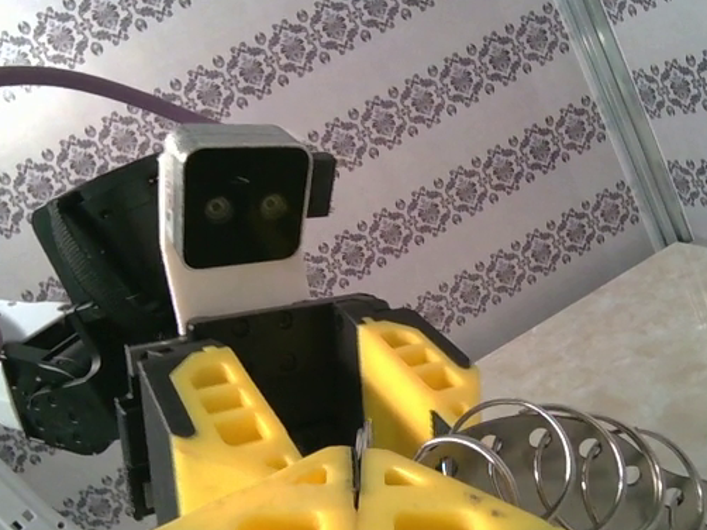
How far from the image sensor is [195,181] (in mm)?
168

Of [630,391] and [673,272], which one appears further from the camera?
[673,272]

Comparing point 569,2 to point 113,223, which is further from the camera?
point 569,2

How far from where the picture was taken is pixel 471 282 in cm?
78.9

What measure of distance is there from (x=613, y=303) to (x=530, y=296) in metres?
0.126

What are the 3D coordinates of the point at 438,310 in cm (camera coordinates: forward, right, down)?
(78.8, 12.1, 6.5)

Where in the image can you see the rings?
[596, 475]

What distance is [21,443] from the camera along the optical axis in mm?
722

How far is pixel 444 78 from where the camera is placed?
735 millimetres

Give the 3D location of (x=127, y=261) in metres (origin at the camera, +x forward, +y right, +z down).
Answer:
(0.238, -0.097, -0.001)

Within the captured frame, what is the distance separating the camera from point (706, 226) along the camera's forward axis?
75.2 centimetres

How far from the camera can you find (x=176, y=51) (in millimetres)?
680

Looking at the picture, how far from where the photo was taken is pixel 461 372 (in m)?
0.166

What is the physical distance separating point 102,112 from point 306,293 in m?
0.586

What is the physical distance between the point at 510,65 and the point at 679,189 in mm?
293

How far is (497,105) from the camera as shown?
0.751 meters

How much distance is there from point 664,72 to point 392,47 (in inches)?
13.39

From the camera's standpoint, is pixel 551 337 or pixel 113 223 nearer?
pixel 113 223
